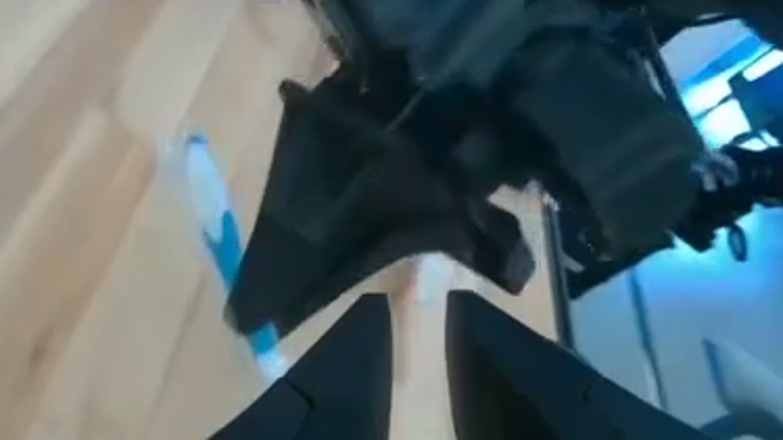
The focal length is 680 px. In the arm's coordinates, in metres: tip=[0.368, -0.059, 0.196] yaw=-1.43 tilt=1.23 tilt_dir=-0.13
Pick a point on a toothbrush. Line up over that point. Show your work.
Toothbrush: pixel (220, 255)
Going straight down, the gripper lands: below the picture
Offset right in the picture ≈ 0.041 m
Offset up in the picture ≈ 0.171 m
Picture right, in the arm's axes = (cos(yaw), sin(yaw)) = (cos(-1.43), sin(-1.43)) = (0.140, -0.990)
Picture up, in the arm's axes = (-sin(yaw), cos(yaw)) = (0.990, 0.140)
Move = offset right × picture right + offset up × picture up = 0.041 × (0.140, -0.990) + 0.171 × (0.990, 0.140) = (0.175, -0.017) m
Goal = tip + move = (0.368, -0.059) + (0.175, -0.017) = (0.543, -0.076) m
Distance to move = √(0.175² + (-0.017)²) = 0.176 m
Already lined up (within 0.02 m)? 0.176 ≥ 0.02, so no
